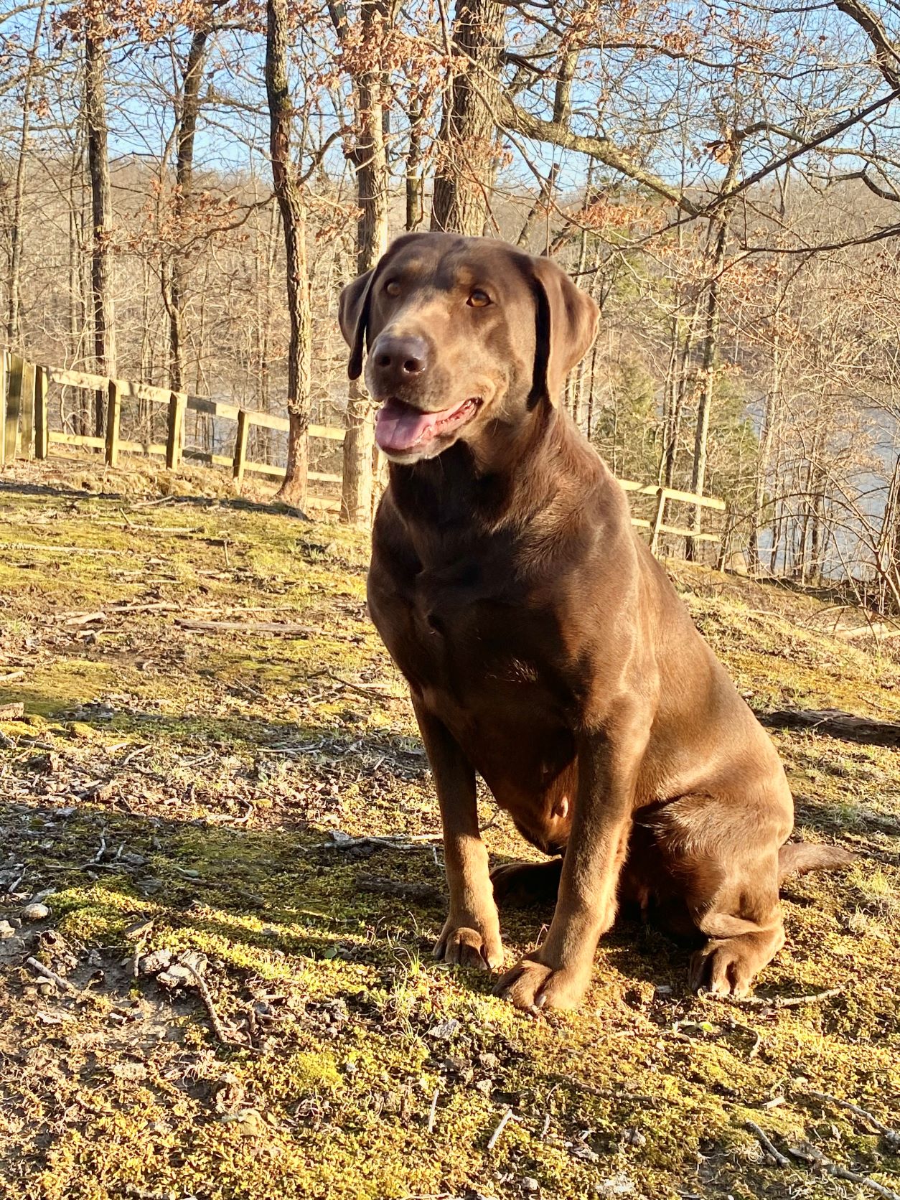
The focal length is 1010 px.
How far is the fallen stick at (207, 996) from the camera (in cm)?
230.3
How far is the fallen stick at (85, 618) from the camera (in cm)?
620.3
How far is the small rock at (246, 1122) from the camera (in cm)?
195.0
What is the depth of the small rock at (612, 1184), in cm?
193.4
